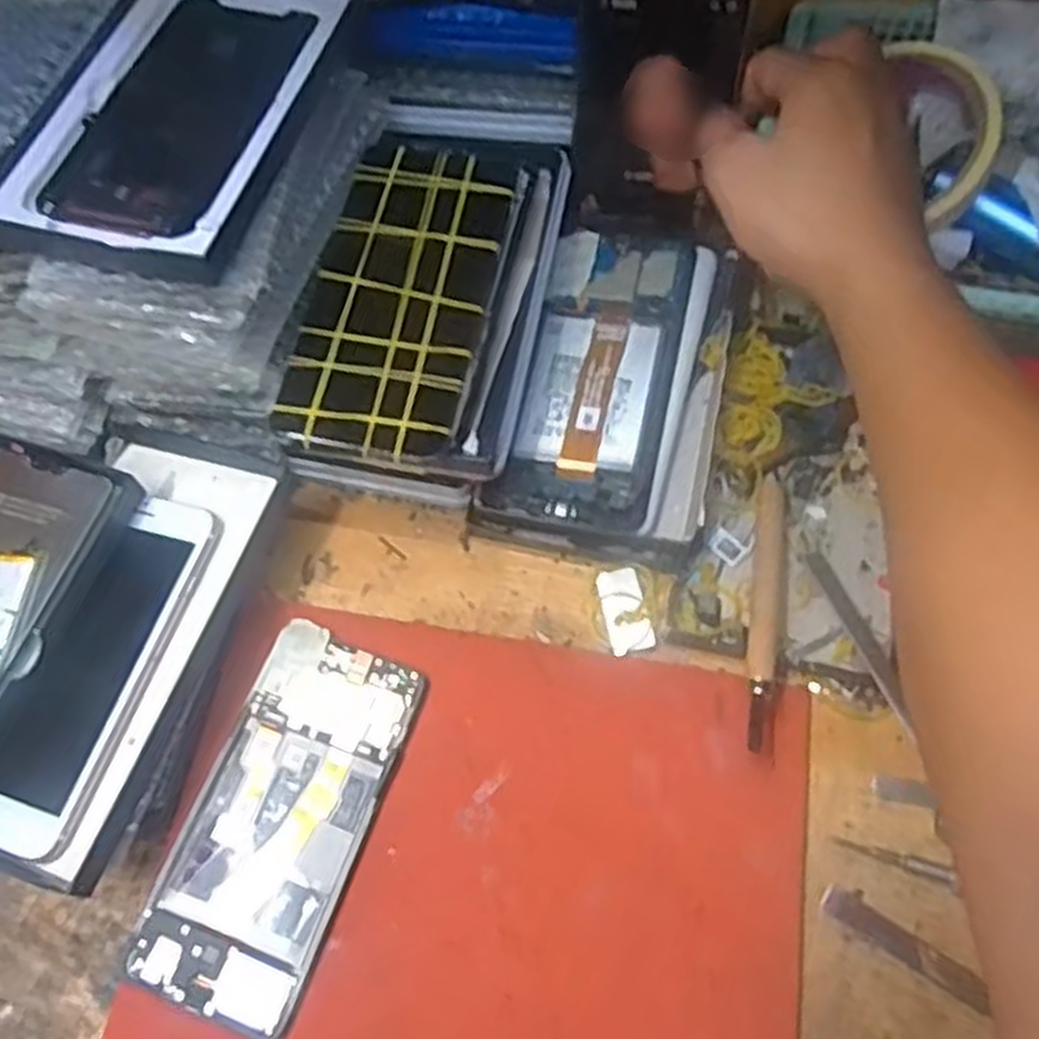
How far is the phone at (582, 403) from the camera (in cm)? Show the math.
Opposite edges: (642, 238), (561, 533)
True size across the view ≈ 14.7 cm
Size in the image = sqrt((642 - 561)^2 + (533 - 238)^2) = 306 px
Focal length ≈ 920 px
Distance = focal length * true size / size in the image = 920 * 14.7 / 306 = 44.2 cm
